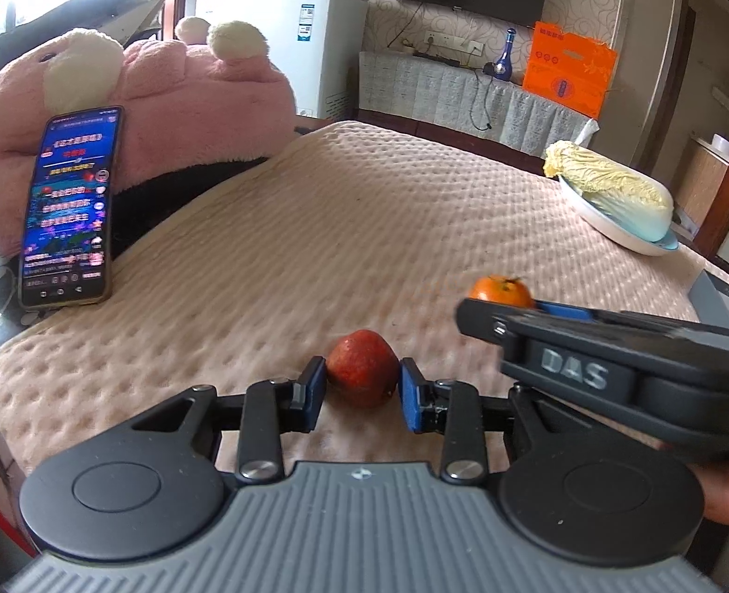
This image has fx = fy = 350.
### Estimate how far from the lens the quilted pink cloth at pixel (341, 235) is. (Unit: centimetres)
26.8 cm.

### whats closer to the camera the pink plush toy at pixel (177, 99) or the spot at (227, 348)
The spot at (227, 348).

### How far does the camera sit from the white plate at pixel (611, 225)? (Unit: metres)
0.326 m.

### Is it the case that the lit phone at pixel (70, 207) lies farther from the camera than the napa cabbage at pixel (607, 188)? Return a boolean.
False

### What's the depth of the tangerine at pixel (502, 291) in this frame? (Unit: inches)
6.7 in.

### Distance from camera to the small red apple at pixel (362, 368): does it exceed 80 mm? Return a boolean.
True

